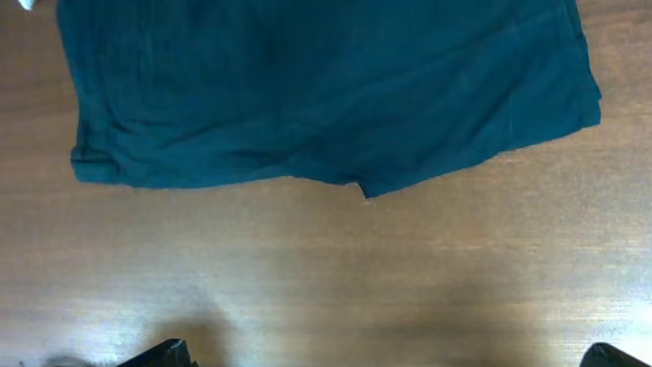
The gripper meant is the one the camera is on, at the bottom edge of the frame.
(1) how should the end effector move to reach the navy garment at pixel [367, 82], relative to itself
Use centimeters. A rough figure will do. Use signs: + is right and up and forward.
Solution: -2, 2, 32
